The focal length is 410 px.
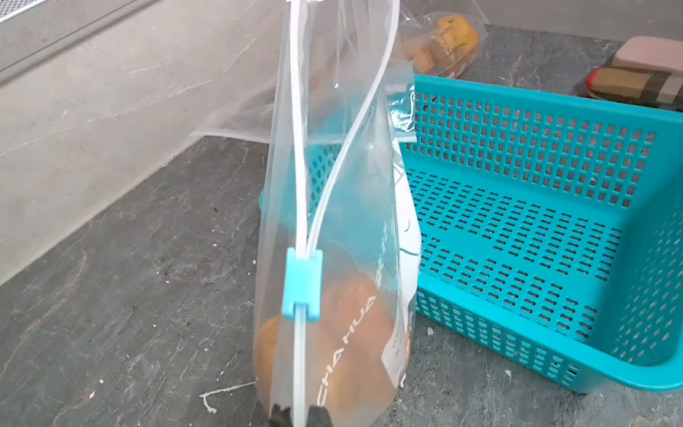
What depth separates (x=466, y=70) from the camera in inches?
28.07

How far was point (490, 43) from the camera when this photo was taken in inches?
29.70

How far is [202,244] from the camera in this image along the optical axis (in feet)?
1.745

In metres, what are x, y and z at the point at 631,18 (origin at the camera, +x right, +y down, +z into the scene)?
(0.464, -0.297, 0.711)

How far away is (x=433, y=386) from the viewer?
37.5 centimetres

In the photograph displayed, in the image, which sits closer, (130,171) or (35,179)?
(35,179)

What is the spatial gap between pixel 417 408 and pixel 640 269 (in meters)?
0.225

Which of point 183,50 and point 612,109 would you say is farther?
point 183,50

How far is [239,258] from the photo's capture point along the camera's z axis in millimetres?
504

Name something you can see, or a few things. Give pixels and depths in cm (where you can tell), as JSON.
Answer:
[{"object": "zipper bag", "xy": [350, 171]}, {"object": "blue slider", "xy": [303, 281]}, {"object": "worktop", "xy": [96, 364], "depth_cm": 43.6}, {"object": "potatoes", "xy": [359, 355]}]

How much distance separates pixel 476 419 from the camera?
0.354 metres

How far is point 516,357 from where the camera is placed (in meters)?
0.360

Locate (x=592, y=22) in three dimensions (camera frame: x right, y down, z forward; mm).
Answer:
(426, -308, 747)

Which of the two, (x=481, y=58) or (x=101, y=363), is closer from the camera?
(x=101, y=363)

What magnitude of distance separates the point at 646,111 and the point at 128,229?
2.056 ft

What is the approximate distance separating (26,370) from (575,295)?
588mm

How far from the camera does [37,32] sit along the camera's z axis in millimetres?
508

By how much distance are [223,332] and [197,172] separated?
0.292 meters
